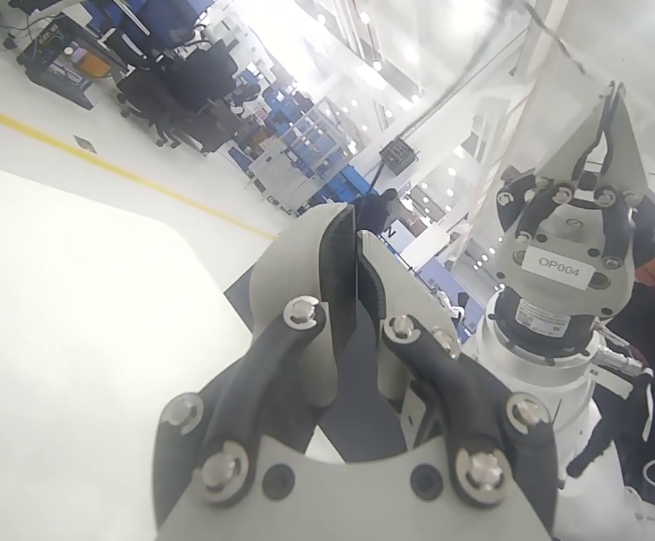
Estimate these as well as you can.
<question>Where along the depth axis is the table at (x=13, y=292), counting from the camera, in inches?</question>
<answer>About 13.5 inches.</answer>
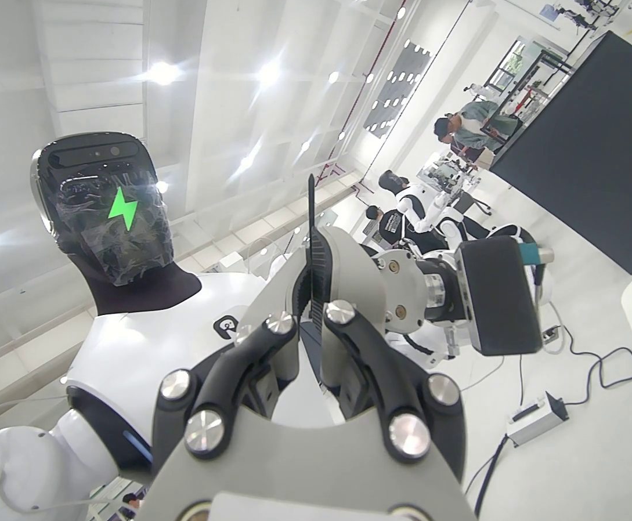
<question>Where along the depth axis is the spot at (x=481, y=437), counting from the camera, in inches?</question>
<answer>About 60.1 inches.</answer>
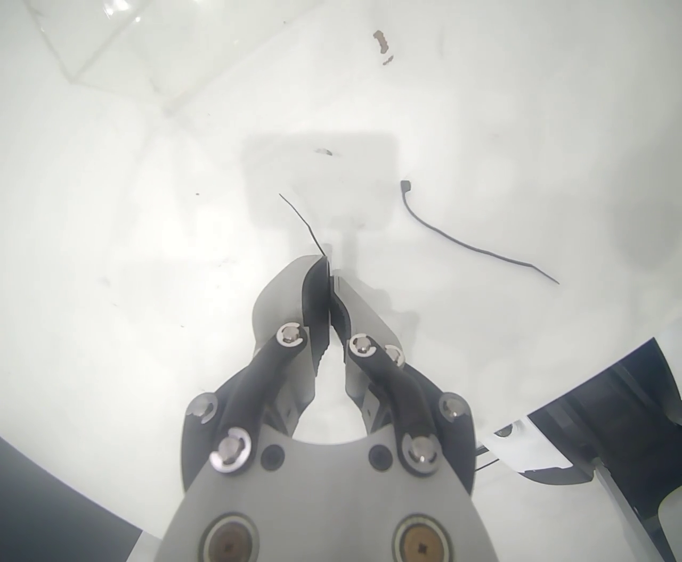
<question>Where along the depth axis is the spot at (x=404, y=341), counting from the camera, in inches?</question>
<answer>About 5.7 inches.</answer>
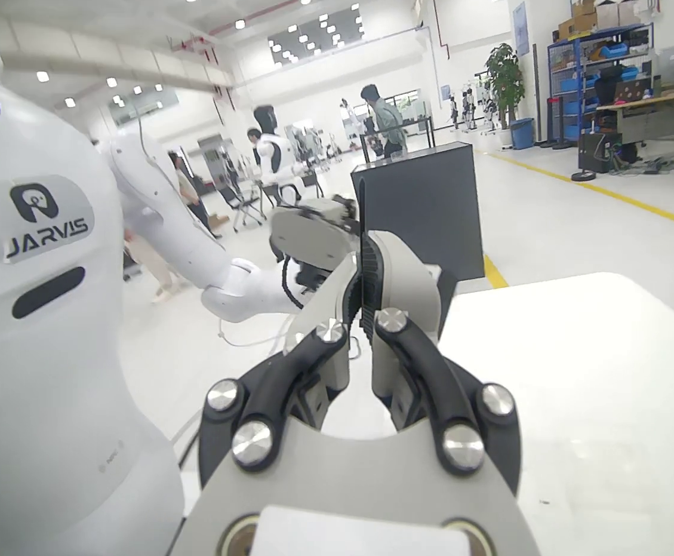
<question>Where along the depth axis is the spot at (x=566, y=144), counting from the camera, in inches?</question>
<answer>About 150.6 inches.</answer>
